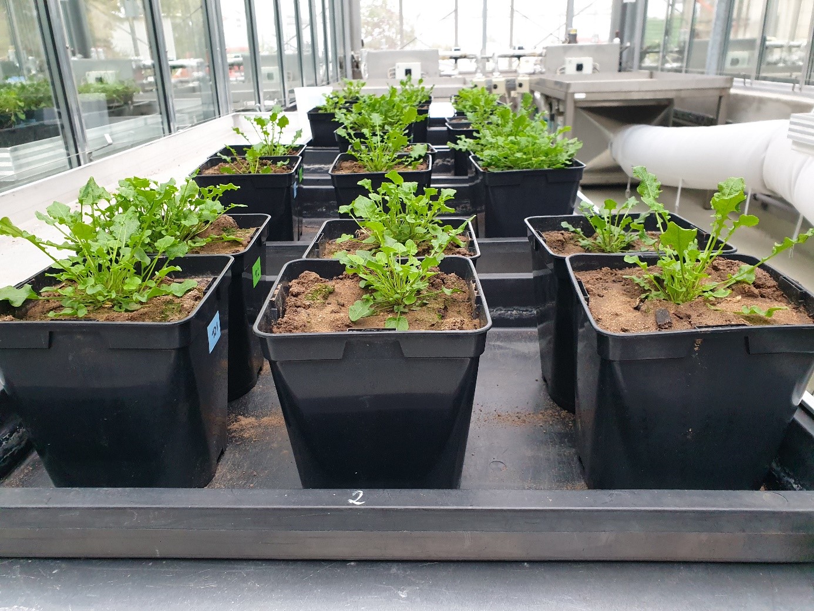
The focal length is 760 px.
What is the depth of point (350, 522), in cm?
54.3
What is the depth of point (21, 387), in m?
0.614
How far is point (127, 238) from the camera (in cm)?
67.6
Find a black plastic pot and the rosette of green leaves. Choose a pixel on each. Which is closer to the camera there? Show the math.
Black plastic pot: pixel (374, 393), depth ≈ 59.7 cm
Rosette of green leaves: pixel (158, 210), depth ≈ 75.6 cm
Comparison: 59.7 < 75.6
Closer to the camera: black plastic pot
